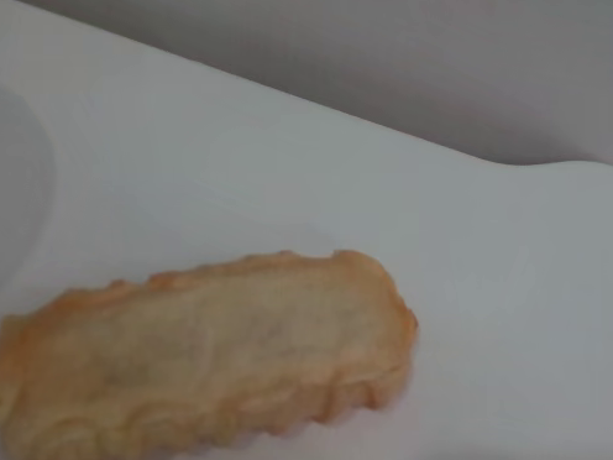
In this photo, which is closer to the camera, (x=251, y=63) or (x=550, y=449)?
(x=550, y=449)

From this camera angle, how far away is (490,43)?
1.077ft

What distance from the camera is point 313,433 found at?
263 mm

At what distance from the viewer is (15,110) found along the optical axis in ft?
1.11

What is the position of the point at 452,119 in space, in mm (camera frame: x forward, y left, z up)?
(371, -73, 55)

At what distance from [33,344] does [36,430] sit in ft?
0.09

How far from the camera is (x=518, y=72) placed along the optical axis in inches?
13.17

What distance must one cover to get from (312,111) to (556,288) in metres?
0.14

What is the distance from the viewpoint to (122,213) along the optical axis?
0.31m

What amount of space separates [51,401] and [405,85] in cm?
22.3

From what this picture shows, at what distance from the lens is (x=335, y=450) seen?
0.852 ft

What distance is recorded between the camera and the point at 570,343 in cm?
29.6

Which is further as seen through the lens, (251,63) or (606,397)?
(251,63)

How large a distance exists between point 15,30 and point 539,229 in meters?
0.26

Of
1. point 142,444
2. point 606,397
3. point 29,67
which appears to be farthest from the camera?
point 29,67

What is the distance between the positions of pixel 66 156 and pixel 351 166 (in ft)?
0.40

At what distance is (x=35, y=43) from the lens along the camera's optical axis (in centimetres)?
36.6

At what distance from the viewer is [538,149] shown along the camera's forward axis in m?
0.37

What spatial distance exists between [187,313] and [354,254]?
6.7cm

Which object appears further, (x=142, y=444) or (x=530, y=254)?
(x=530, y=254)

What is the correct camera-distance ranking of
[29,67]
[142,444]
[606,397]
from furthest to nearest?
[29,67]
[606,397]
[142,444]

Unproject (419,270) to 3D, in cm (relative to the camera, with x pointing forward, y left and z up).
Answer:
(31.0, -4.7, -1.7)

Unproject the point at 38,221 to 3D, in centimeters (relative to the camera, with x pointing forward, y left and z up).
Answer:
(30.3, 10.5, 0.3)
